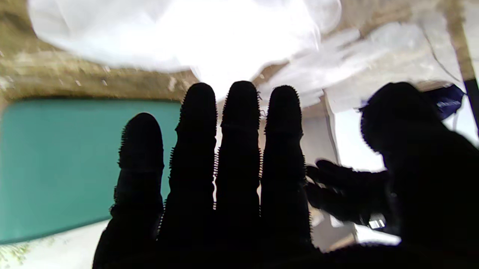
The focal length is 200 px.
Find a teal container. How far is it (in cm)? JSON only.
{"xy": [75, 161], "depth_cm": 22.6}
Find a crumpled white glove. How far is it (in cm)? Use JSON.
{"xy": [186, 33], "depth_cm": 15.7}
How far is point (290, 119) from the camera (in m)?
0.10
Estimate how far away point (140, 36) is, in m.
0.15
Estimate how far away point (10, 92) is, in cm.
20.2
